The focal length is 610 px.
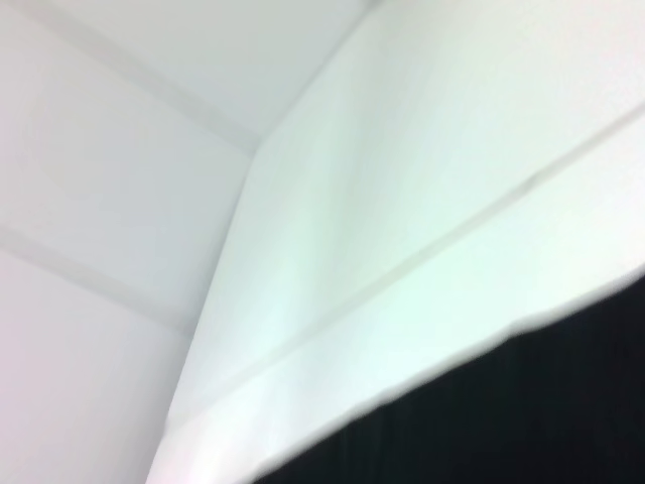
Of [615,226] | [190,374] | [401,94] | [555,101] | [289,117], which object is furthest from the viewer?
[289,117]

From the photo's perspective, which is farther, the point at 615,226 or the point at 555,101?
the point at 555,101

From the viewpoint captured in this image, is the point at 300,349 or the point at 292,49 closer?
the point at 300,349

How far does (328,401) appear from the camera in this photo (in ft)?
1.752

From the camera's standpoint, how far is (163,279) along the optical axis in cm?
108.7

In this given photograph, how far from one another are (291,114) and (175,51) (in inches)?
9.09

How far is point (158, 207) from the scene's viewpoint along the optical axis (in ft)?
3.684

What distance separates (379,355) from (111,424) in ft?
2.086

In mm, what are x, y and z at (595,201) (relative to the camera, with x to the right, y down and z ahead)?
(159, -26, 367)

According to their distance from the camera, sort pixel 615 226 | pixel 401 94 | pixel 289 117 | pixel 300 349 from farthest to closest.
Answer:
pixel 289 117 → pixel 401 94 → pixel 300 349 → pixel 615 226

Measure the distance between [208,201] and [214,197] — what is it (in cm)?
1.6

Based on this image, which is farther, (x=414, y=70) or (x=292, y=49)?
(x=292, y=49)

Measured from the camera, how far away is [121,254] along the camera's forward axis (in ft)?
3.474

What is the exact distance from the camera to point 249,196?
3.804ft

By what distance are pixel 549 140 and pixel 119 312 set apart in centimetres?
80.1

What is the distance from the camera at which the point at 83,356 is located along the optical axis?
975mm

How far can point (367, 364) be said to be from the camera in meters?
0.506

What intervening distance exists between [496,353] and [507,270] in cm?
5.9

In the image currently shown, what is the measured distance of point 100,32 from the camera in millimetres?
1078

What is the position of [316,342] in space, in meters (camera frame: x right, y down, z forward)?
(-0.012, 0.099, 0.616)

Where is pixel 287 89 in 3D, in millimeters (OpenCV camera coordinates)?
(-75, -284, 1122)

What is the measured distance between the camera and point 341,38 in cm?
102.4

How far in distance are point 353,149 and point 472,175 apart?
0.299 m
